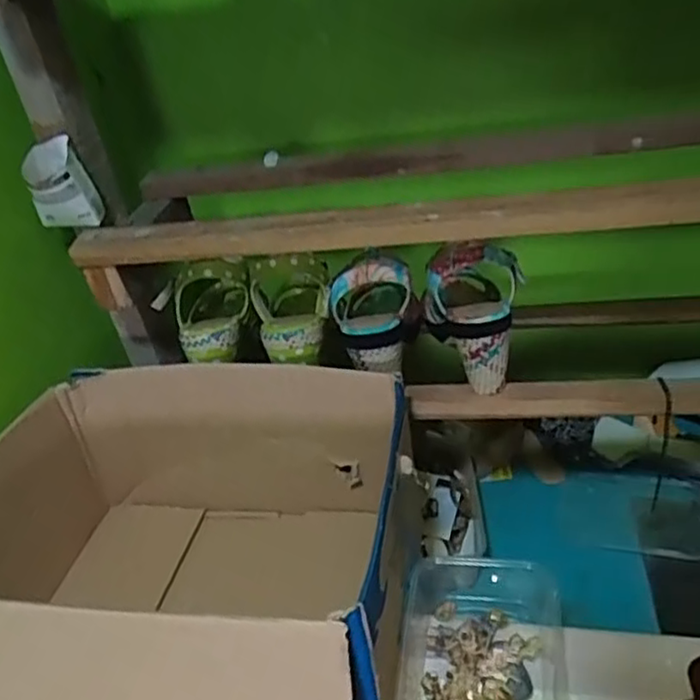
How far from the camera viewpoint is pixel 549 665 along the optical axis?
541 mm

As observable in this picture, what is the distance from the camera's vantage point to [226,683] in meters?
0.421

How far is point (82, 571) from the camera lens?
747mm

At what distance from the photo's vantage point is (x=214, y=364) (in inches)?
26.22

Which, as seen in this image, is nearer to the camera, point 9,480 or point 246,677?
point 246,677

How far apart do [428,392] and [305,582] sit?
0.333 meters

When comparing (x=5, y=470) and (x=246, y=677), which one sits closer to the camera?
(x=246, y=677)

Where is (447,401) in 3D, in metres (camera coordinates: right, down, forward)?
(0.095, 0.051, 0.664)

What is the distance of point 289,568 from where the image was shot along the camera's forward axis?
0.856 m

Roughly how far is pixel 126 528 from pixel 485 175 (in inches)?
21.26

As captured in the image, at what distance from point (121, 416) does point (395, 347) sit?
0.963ft

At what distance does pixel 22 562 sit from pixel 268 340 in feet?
1.199

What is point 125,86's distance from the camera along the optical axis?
0.867 meters

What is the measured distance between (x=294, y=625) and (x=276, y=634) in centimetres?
1.3

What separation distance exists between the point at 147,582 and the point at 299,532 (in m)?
0.194

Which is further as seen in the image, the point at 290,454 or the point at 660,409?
the point at 290,454

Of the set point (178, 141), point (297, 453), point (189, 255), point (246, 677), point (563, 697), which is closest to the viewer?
point (246, 677)

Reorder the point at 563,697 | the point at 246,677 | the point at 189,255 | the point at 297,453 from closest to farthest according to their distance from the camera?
the point at 246,677 → the point at 563,697 → the point at 189,255 → the point at 297,453

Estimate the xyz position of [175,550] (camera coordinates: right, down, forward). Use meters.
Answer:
(-0.188, 0.216, 0.733)

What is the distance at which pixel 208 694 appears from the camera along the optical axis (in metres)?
0.425

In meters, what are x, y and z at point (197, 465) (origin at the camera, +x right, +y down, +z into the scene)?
(-0.160, 0.121, 0.715)

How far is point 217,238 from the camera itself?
0.598 meters

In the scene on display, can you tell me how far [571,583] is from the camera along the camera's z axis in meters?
0.735
